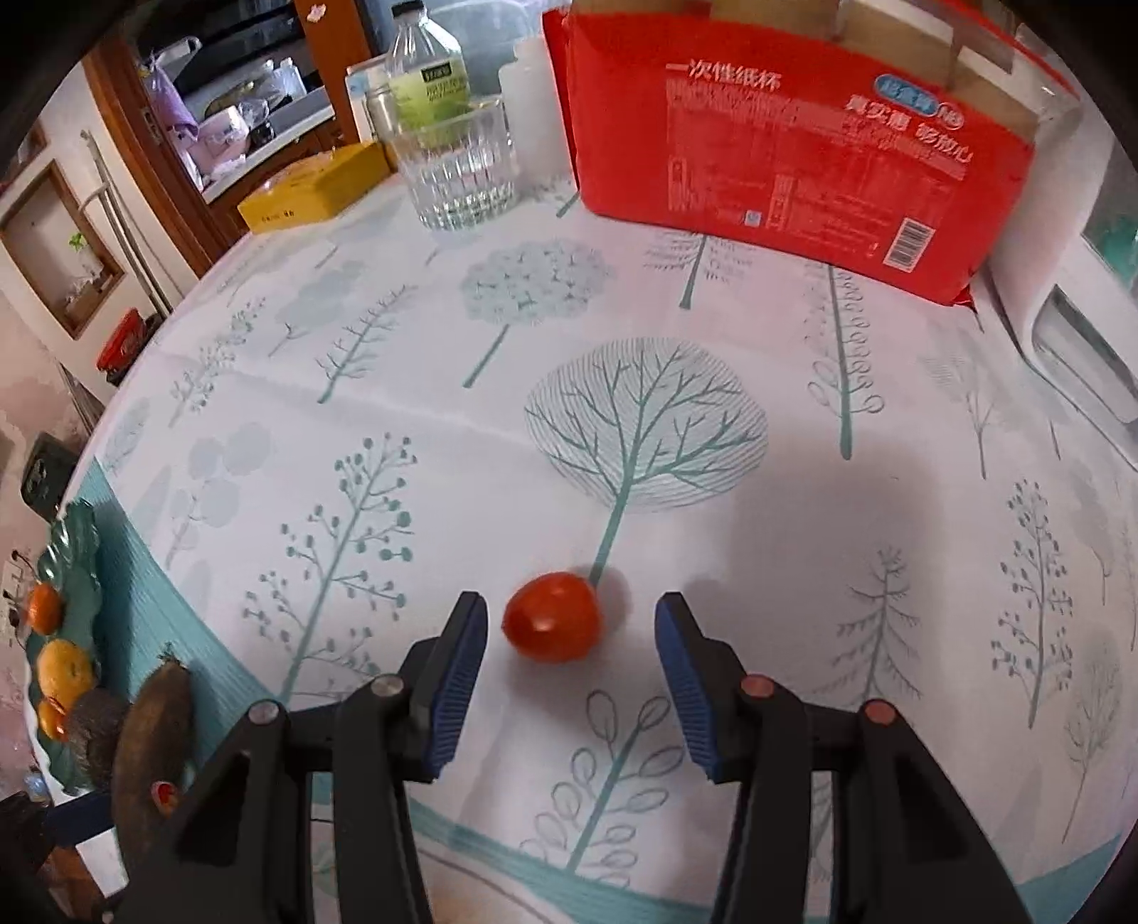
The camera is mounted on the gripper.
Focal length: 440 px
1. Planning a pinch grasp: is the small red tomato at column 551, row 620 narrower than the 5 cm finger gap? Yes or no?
yes
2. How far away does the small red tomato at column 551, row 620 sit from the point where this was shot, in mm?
Depth: 121 mm.
